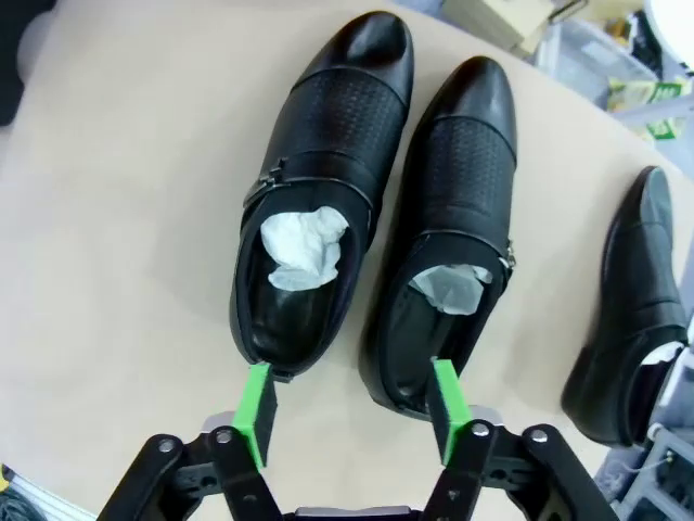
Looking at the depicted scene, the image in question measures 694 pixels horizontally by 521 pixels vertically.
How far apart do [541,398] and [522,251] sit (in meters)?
0.15

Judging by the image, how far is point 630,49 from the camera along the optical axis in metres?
1.00

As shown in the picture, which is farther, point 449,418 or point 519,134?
point 519,134

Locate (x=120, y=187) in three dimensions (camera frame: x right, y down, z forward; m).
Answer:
(-0.187, -0.067, 0.282)

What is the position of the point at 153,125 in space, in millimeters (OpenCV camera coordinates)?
(-157, -116, 277)

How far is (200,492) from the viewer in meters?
0.09

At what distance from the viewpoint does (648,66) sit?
1.07 metres

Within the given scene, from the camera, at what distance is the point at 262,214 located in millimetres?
217

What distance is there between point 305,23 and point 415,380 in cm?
28.3

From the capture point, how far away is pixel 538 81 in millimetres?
297

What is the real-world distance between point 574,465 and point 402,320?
0.17 m

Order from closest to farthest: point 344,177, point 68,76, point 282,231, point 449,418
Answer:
point 449,418 < point 344,177 < point 282,231 < point 68,76

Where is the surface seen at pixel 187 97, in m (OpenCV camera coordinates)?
(-0.128, -0.137, 0.276)

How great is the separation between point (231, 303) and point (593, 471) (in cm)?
45.7

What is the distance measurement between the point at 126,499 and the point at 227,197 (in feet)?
0.82

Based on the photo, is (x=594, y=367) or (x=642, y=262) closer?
(x=642, y=262)

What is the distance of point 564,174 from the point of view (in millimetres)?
311

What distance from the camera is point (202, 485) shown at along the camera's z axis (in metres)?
0.09

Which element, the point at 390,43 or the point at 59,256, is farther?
the point at 59,256

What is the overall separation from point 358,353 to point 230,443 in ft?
0.76

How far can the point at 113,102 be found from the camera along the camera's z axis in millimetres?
270

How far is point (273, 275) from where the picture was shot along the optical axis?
24.9cm

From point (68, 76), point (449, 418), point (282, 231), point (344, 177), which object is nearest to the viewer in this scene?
point (449, 418)
